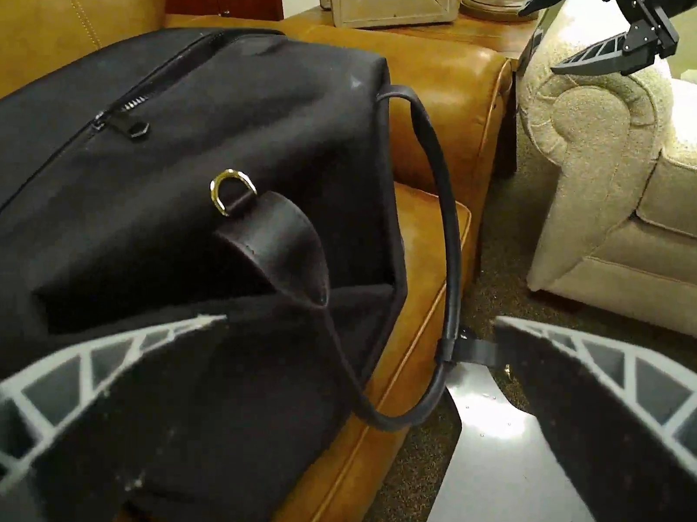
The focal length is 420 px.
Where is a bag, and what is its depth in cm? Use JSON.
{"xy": [224, 185], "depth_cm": 21.1}
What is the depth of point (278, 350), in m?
0.274
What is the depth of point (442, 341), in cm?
38.0
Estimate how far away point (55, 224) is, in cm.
18.5
